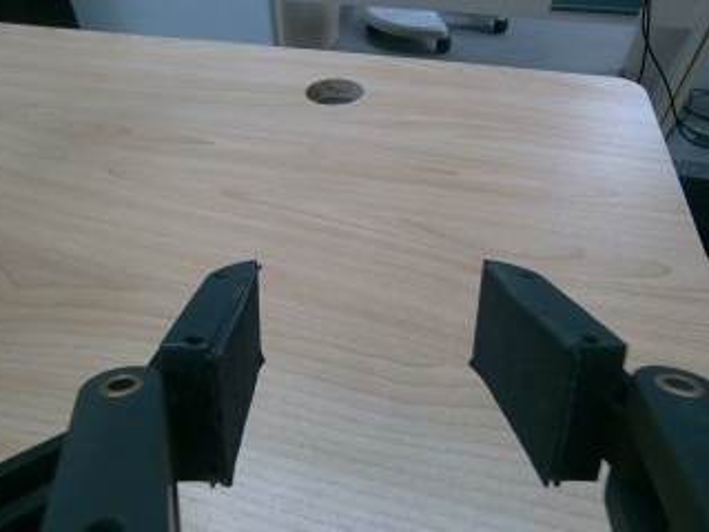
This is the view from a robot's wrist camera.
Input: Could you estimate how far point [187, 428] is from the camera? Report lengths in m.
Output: About 0.073 meters.
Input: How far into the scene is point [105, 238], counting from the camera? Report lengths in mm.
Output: About 274 millimeters.
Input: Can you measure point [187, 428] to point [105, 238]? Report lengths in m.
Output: About 0.238 meters.
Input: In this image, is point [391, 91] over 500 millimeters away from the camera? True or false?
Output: False.
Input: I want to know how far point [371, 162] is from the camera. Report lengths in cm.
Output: About 32.7 centimeters.
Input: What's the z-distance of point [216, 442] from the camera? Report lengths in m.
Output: About 0.074 meters.
